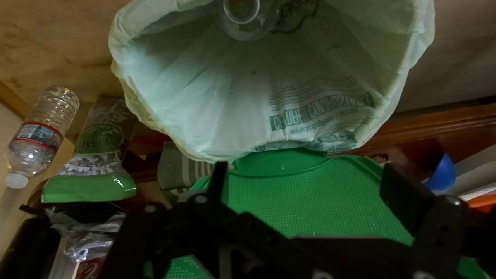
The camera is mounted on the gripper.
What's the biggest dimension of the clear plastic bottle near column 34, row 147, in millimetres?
197 mm.
